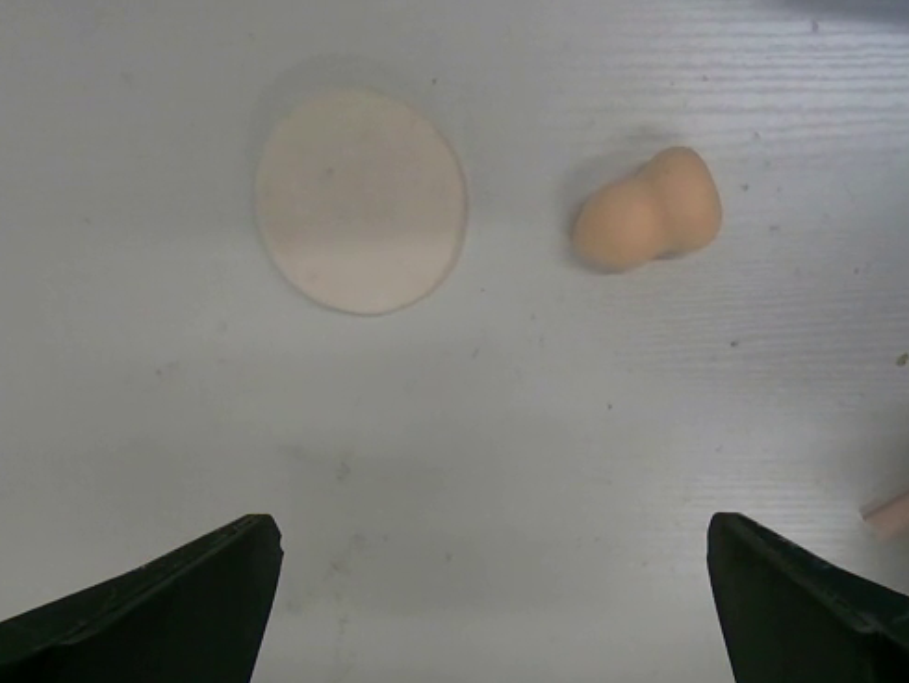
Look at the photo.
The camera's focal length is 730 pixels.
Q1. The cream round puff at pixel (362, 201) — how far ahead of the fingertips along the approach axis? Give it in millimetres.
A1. 183 mm.

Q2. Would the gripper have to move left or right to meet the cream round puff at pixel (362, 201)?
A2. Left.

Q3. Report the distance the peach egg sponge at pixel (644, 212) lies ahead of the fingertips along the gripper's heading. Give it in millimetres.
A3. 152 mm.

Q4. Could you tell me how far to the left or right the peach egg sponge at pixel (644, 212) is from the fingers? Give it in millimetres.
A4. 54 mm to the right.

